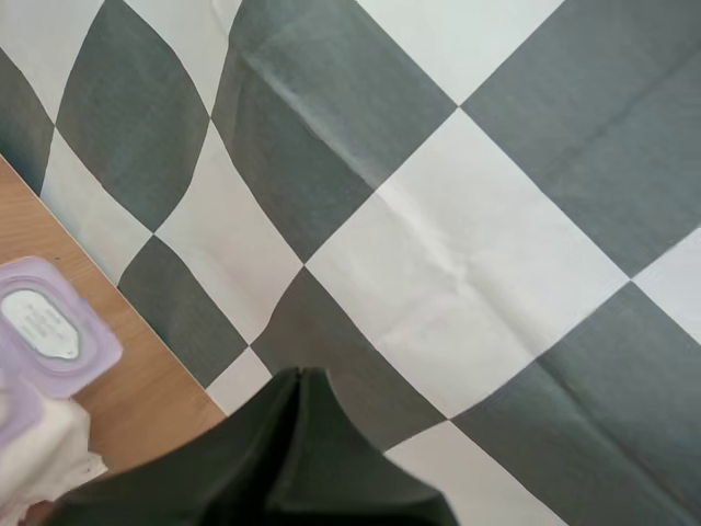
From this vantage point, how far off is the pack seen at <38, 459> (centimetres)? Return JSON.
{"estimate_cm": 29.2}

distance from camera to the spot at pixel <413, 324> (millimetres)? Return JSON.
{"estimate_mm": 309}

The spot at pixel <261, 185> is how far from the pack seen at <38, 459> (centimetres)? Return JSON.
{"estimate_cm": 25.2}

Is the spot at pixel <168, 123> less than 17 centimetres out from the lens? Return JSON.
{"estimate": false}

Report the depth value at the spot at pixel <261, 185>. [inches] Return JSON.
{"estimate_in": 13.6}

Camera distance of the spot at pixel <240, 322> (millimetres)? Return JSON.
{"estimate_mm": 432}

